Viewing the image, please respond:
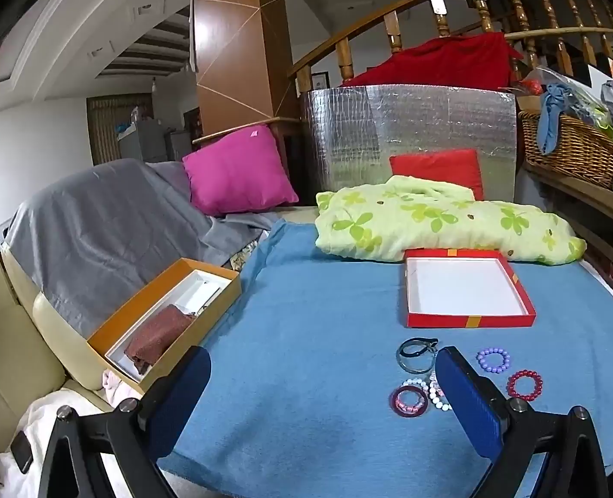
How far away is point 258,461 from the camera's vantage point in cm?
26.1

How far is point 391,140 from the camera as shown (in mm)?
1100

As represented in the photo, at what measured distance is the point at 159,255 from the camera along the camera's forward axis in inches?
26.33

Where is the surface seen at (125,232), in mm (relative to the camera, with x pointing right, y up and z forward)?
(-513, 57, 620)

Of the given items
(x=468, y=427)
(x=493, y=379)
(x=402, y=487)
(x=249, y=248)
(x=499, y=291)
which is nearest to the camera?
(x=468, y=427)

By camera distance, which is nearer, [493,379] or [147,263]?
[493,379]

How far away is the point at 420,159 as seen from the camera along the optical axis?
105.0 cm

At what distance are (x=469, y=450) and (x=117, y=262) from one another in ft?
2.63

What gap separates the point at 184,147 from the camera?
156.02 inches

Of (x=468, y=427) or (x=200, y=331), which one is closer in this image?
(x=468, y=427)

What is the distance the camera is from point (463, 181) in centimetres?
97.0

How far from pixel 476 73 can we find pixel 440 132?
372 millimetres

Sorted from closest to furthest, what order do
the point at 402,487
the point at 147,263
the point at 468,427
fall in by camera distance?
the point at 468,427, the point at 402,487, the point at 147,263

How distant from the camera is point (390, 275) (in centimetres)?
61.2

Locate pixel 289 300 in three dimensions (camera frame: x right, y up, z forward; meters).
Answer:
(-0.038, -0.115, 0.584)

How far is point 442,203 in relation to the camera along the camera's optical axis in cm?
64.7

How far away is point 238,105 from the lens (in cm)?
101.8

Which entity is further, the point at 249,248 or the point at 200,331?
the point at 249,248

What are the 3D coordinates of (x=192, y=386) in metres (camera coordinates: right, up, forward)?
(-0.045, -0.052, 0.085)

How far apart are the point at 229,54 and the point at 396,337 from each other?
125.8 cm

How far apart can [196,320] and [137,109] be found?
4.46 m

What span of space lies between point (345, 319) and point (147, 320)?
17.07 inches

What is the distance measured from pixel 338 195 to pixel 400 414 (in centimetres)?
64.2
